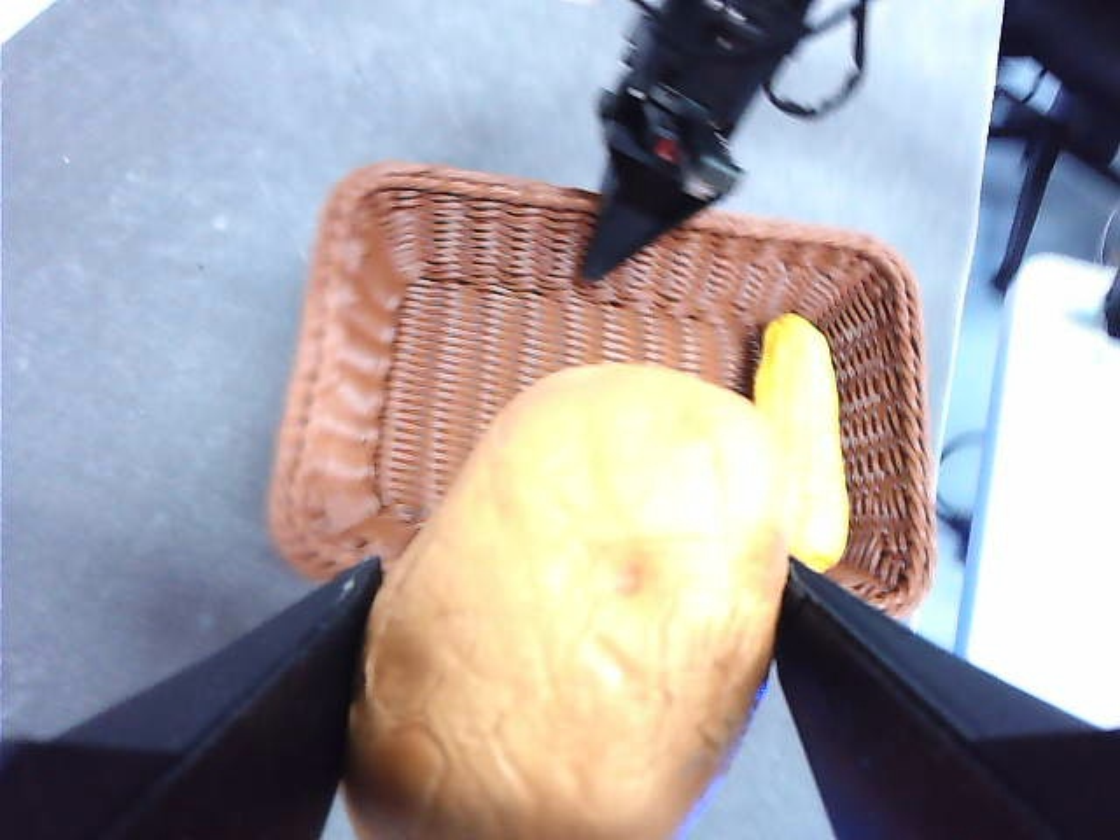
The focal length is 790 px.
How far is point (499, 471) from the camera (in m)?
0.112
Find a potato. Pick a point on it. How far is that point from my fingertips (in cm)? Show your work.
Where the fingertips would meet: at (572, 582), depth ~ 13.3 cm
Potato: at (576, 602), depth ~ 9.9 cm
Forward = object depth - fingertip depth = 9.9 - 13.3 = -3.4 cm
Right of the fingertips ~ 0.0 cm
Down from the fingertips ~ -0.4 cm
Total distance = sqrt(forward**2 + right**2 + down**2) = sqrt((-3.4)**2 + 0.0**2 + (-0.4)**2) = 3.4 cm
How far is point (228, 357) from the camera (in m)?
0.498
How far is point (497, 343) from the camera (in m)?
0.471
